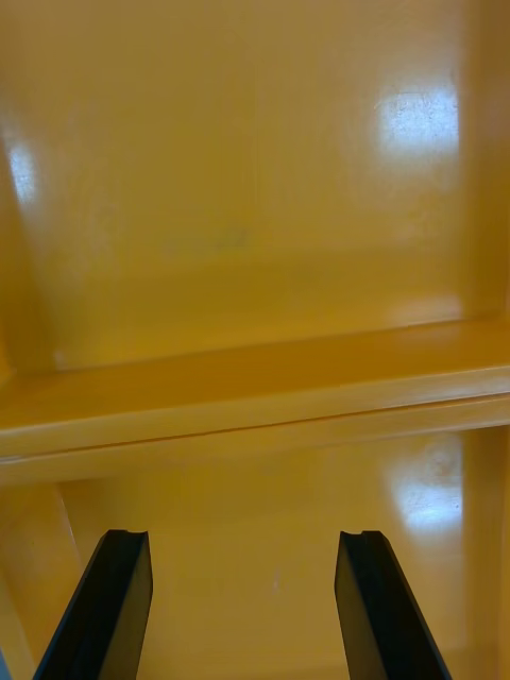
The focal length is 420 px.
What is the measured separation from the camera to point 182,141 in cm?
22.2

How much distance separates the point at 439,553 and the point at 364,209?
25.0 cm

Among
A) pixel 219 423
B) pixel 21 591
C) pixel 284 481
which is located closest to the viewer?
pixel 219 423

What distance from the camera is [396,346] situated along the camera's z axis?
0.230 m

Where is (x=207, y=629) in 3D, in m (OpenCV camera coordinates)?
(-0.029, 0.219, 0.314)

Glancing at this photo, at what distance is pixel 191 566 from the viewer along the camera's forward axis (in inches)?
11.71

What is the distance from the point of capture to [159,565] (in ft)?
0.971

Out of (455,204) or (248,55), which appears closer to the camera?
(248,55)

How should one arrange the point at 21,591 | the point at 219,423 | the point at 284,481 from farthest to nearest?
the point at 284,481 > the point at 21,591 > the point at 219,423

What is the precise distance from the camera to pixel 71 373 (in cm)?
25.1

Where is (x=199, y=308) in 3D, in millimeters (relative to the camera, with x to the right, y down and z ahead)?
(-27, -18, 247)

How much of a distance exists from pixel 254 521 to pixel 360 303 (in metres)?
0.164

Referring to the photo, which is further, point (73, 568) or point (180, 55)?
point (73, 568)

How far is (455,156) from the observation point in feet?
0.750

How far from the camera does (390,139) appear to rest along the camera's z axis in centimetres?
22.5

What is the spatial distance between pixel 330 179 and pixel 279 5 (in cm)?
8.6

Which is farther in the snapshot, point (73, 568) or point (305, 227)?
point (73, 568)

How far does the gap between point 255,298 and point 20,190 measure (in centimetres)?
14.2

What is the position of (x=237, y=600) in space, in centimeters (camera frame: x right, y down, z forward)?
(-0.6, 19.3, 30.7)

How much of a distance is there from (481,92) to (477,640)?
15.25 inches

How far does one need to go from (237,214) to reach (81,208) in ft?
0.282

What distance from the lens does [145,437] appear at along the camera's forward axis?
7.79 inches

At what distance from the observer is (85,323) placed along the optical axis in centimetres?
24.8
